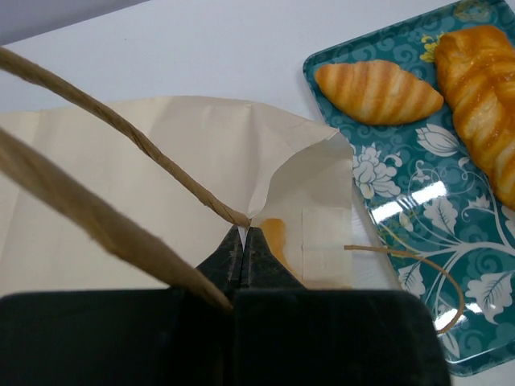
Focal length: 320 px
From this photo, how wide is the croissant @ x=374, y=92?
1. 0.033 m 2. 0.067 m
2
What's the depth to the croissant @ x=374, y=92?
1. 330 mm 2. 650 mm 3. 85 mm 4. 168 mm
1
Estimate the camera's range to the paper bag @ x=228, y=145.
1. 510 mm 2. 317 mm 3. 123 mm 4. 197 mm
2
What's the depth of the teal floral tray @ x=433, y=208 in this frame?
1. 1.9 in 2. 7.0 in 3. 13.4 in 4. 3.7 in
3
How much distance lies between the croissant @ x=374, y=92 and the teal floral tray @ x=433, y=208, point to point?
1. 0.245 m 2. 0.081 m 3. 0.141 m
3
